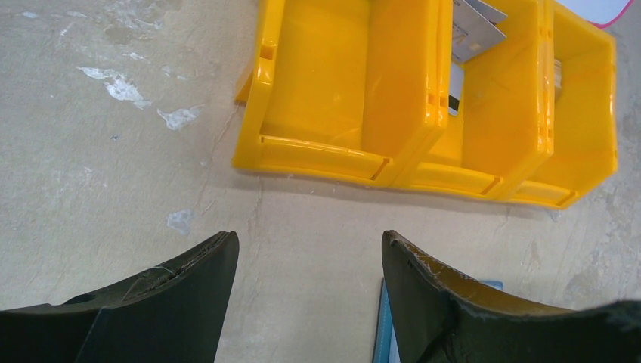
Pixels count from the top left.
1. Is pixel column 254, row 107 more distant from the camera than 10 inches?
nope
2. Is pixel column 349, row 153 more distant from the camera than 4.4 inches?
yep
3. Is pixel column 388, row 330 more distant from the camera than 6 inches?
yep
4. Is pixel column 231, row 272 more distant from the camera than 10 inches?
nope
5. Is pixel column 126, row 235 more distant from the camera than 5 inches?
yep
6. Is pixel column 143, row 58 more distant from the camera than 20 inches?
nope
